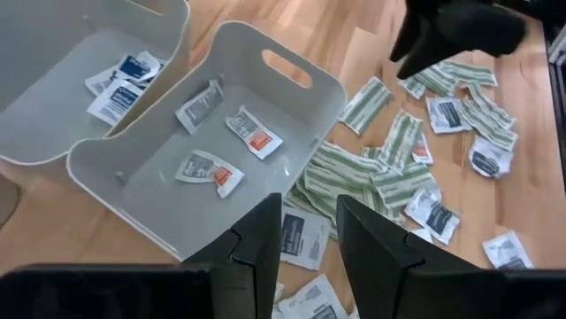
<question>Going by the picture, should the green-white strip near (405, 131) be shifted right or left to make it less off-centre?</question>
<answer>left</answer>
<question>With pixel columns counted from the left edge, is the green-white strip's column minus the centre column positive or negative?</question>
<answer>positive</answer>
